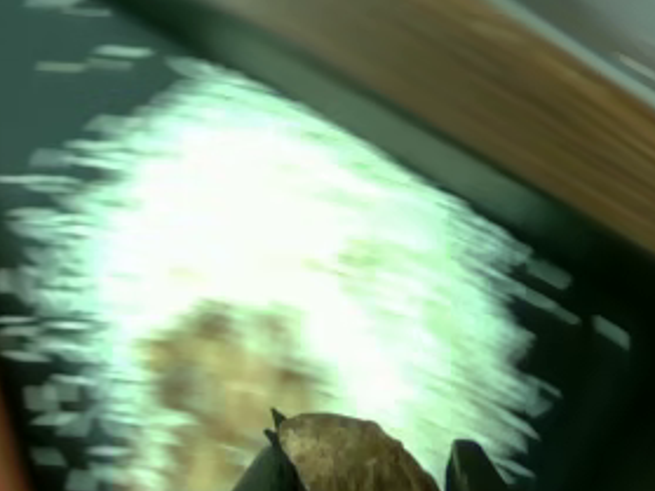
Taking depth into account, what's the distance between the surface at 163,135 and the surface at 440,172 in cm? Just the number.
Answer:
6.7
The surface at 163,135 closer than 10 centimetres to the lens?
Answer:
no
Can you measure the surface at 555,175 to the surface at 566,337 in cm? Just the number.
Answer:
4.1
From where this photo was taken, how far away is the surface at 80,377 in cm? Just the number.
Answer:
19.3
